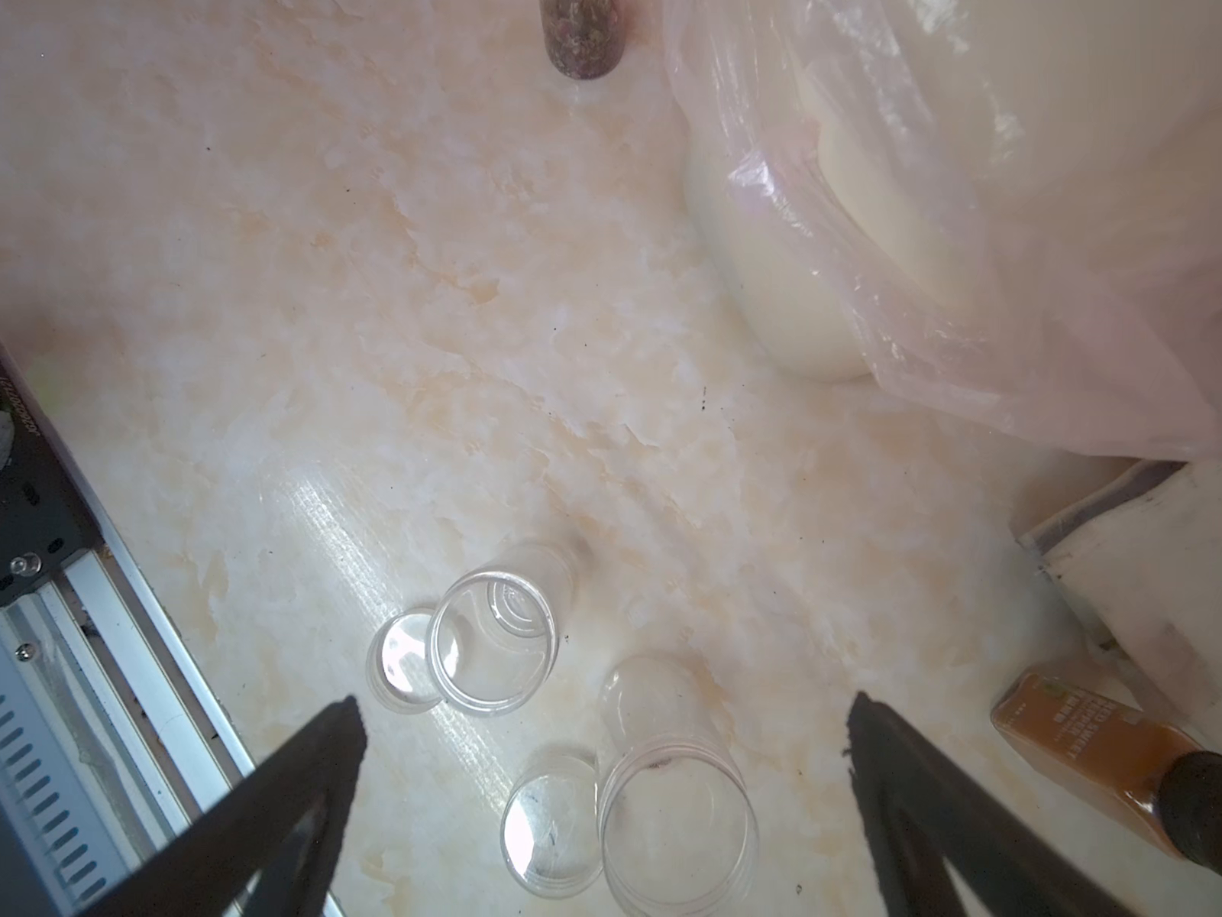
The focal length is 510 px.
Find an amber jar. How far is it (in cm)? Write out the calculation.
Position in the image: (1206, 810)
Edges: (1121, 822), (1174, 728)
Span in the image = √((1174 - 1121)² + (822 - 728)²) = 108 px
Real span ≈ 4.8 cm
Distance from the camera = focal length × real span / span in the image = 510 × 4.8 / 108 = 22.7 cm
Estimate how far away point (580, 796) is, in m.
0.309
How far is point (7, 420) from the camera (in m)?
0.318
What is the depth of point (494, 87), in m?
0.355
